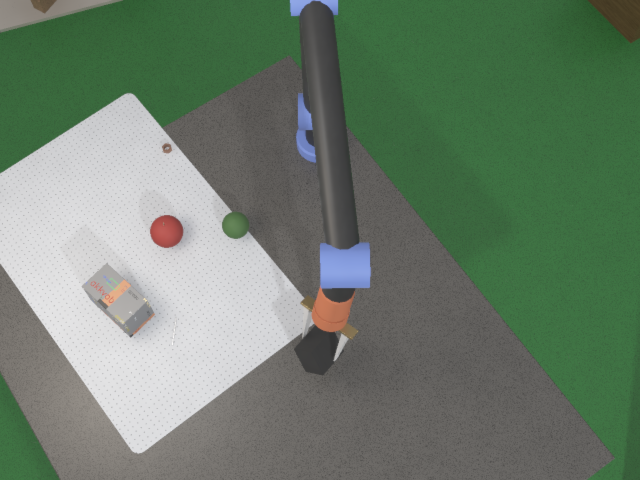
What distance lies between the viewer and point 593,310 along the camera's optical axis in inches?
109.28

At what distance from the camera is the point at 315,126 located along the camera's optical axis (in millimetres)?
1568

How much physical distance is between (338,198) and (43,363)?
0.728 meters

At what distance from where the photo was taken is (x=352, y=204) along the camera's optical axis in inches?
61.09

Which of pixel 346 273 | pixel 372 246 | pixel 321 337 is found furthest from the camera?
pixel 372 246

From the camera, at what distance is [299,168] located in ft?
6.640

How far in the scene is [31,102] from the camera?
3105 mm

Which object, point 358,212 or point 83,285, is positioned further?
point 358,212

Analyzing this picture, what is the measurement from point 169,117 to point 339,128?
161.7 cm

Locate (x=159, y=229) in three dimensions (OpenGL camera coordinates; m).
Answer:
(-0.326, 0.021, -1.901)

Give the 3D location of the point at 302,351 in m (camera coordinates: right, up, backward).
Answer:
(-0.033, -0.208, -1.748)

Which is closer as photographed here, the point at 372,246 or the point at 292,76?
the point at 372,246

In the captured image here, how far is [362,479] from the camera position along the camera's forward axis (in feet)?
5.747

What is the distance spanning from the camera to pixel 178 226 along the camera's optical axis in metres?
1.914

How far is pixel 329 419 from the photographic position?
179.9 centimetres

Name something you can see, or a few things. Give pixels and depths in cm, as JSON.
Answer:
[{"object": "box", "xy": [118, 300], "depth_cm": 181.8}]

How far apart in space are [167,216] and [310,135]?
343 mm

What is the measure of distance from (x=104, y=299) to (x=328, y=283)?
521 millimetres
